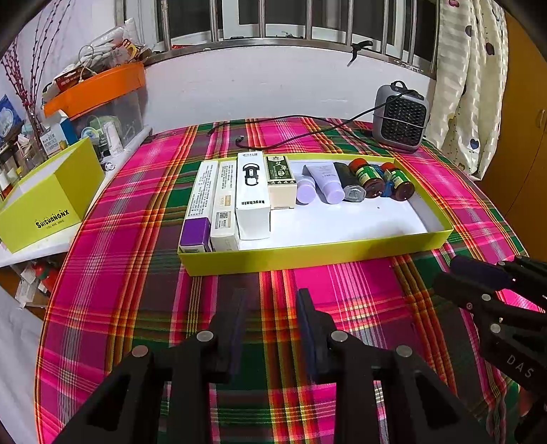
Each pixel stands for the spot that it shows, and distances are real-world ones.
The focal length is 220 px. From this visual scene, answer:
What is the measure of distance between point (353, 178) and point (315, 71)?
536 millimetres

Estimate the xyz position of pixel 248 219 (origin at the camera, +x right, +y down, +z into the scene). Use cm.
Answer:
(-2.3, -0.3, 19.6)

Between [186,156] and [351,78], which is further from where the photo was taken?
[351,78]

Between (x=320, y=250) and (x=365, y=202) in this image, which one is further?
(x=365, y=202)

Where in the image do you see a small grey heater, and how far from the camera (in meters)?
(400, 118), 0.359 meters

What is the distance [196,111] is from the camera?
1.977ft

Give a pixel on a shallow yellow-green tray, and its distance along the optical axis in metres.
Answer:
(310,256), 0.184 metres

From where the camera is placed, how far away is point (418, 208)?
0.247 meters

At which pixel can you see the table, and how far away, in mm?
(132,308), 163 mm

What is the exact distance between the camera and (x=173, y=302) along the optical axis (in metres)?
0.171

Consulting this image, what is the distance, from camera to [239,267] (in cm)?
18.5

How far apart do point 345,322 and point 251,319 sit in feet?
0.251

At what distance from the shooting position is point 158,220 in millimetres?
244

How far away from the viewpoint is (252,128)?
0.447 m

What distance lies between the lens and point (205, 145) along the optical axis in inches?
15.64

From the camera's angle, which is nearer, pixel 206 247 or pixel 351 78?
pixel 206 247

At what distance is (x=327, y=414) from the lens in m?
0.105

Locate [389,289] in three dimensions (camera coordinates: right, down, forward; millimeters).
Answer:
(108, 61, 176)

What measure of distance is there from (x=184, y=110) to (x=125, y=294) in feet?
2.010

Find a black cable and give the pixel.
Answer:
[303, 132]

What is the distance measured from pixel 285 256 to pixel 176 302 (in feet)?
0.342
